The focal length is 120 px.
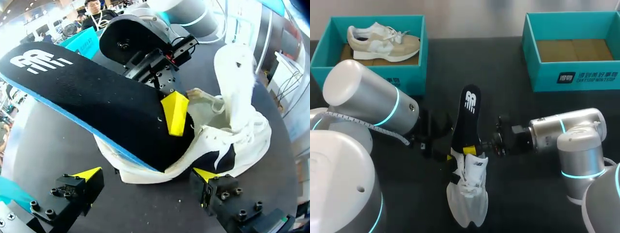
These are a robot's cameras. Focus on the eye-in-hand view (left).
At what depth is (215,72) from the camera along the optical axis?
307mm

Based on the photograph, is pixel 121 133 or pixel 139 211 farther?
pixel 139 211

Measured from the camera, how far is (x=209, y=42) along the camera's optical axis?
0.43m

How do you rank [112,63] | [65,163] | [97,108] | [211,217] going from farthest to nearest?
[112,63], [65,163], [211,217], [97,108]

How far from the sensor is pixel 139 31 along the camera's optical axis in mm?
120

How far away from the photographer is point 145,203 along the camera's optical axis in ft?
0.52

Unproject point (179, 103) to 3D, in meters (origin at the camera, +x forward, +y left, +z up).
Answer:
(0.115, -0.024, 0.012)

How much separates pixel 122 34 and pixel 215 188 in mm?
172

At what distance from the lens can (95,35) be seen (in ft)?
1.65

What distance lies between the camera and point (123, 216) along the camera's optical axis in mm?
145

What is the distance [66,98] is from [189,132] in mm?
124

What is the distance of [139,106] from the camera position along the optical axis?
3.92 inches

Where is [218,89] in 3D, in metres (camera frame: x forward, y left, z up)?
(0.269, -0.158, 0.067)

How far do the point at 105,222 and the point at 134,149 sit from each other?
0.599 feet

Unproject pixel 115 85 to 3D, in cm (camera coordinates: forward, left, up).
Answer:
(9.2, 3.2, 2.6)

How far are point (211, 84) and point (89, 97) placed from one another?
292 mm

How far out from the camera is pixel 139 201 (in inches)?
6.27

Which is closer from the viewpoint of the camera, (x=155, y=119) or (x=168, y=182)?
(x=155, y=119)

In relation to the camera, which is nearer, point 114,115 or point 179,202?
point 114,115

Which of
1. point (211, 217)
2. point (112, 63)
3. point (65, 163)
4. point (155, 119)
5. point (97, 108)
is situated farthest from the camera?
point (112, 63)

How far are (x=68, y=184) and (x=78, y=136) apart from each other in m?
0.23

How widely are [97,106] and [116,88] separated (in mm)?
24

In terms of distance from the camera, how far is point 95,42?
19.95 inches
